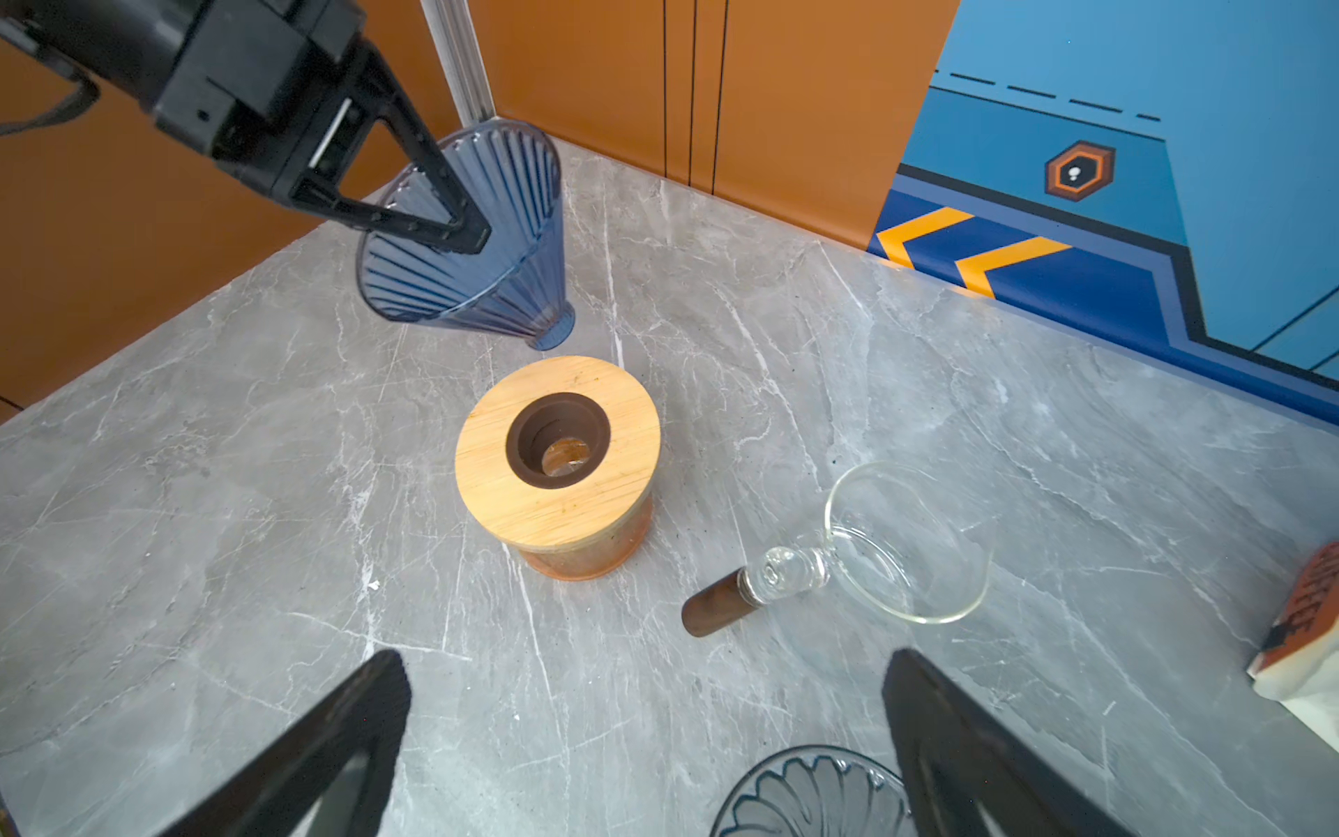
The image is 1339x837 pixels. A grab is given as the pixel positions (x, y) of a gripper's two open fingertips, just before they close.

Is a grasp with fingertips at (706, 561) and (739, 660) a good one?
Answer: No

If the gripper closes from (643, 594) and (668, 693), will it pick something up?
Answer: No

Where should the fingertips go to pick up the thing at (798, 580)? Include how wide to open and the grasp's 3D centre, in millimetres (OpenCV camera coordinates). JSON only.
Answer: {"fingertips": [[743, 548], [761, 637]], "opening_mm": 42, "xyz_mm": [51, 91, 244]}

